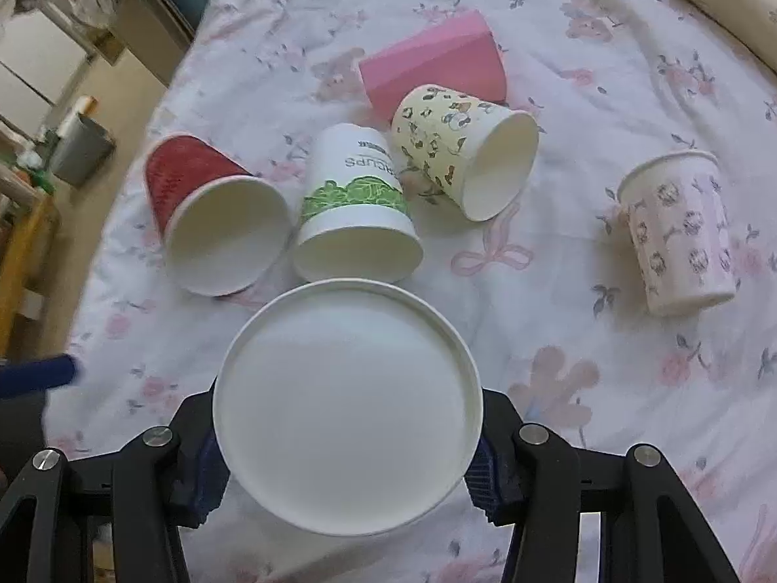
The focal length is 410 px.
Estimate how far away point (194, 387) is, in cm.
25.3
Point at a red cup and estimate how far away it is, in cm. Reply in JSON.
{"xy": [215, 226], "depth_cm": 26.0}
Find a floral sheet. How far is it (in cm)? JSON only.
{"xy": [591, 377], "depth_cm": 17.9}
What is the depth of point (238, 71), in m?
0.369
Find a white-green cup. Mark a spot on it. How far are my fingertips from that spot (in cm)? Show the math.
Where the fingertips would meet: pixel (348, 367), depth ≈ 12.9 cm
White-green cup: pixel (356, 220), depth ≈ 19.3 cm
Forward = object depth - fingertip depth = 19.3 - 12.9 = 6.4 cm
Right of the fingertips ≈ 0.4 cm
Down from the fingertips ≈ -5.4 cm
Total distance = √(forward² + right² + down²) = √(6.4² + 0.4² + (-5.4)²) = 8.4 cm
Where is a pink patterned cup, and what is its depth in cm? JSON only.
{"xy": [680, 233], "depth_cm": 14.3}
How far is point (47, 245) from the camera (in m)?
1.334
